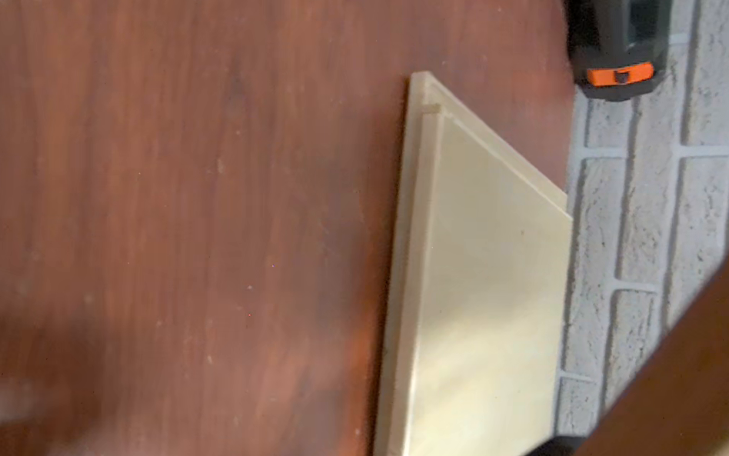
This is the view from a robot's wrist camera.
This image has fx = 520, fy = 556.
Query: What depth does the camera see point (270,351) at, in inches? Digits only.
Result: 5.8
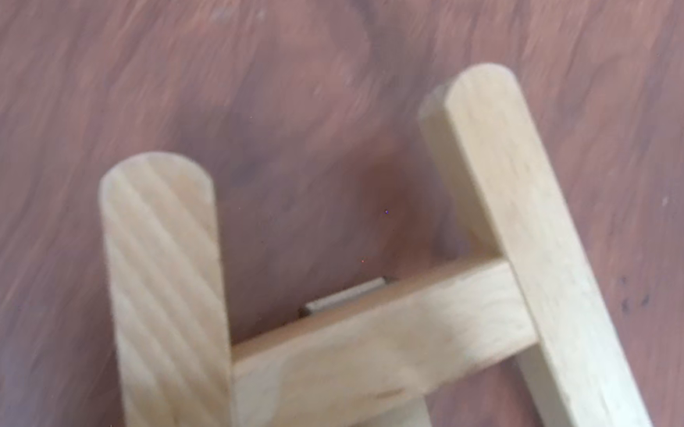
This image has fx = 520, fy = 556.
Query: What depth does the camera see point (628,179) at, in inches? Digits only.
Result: 6.6
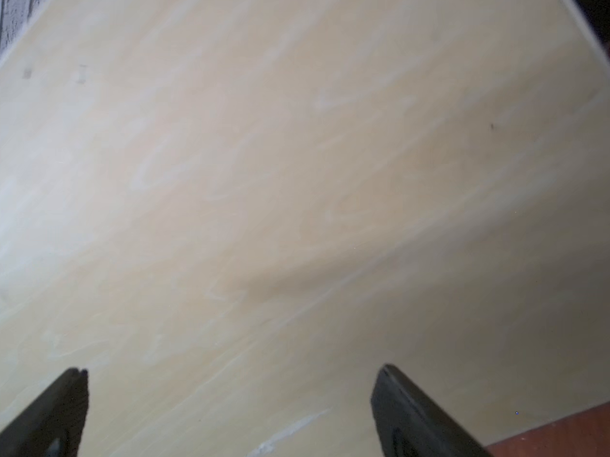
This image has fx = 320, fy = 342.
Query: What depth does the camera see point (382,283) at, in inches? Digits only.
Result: 6.5
